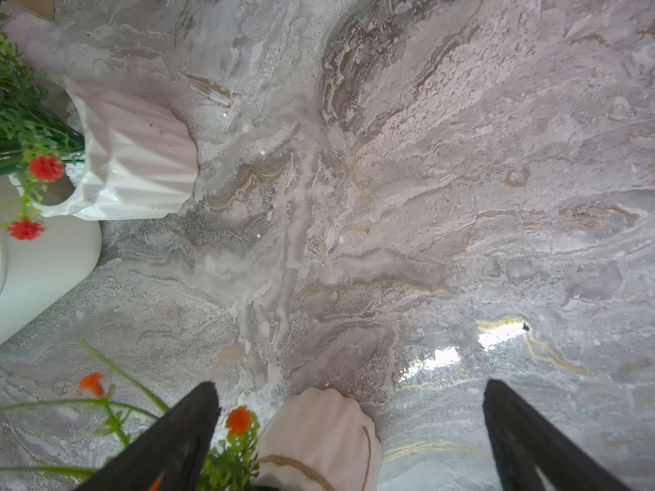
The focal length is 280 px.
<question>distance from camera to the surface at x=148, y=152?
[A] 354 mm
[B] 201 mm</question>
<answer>B</answer>
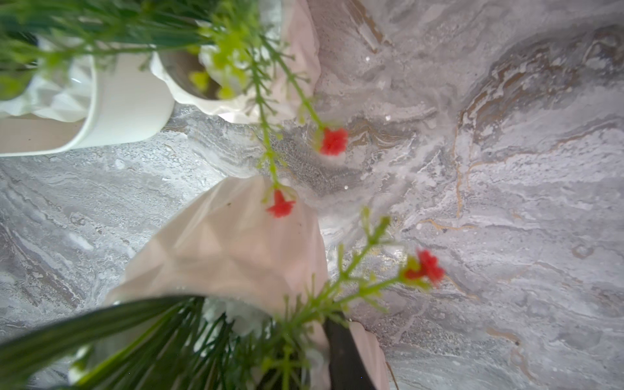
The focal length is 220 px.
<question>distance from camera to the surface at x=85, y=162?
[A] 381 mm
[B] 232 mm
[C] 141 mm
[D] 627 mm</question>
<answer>B</answer>
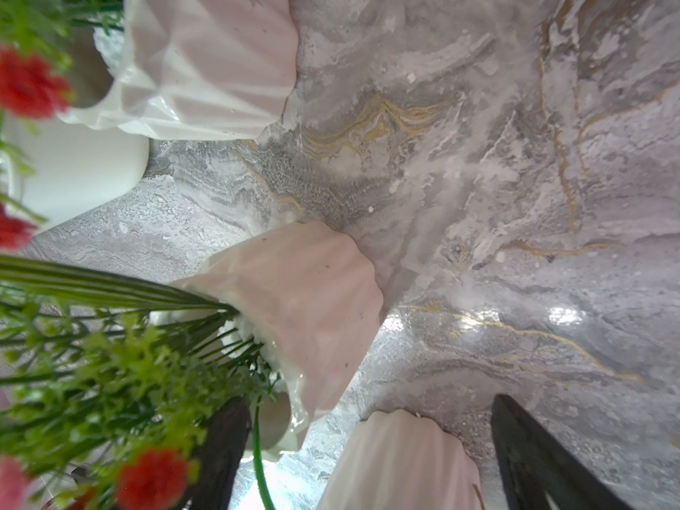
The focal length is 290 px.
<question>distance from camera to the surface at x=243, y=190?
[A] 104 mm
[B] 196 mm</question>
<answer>B</answer>
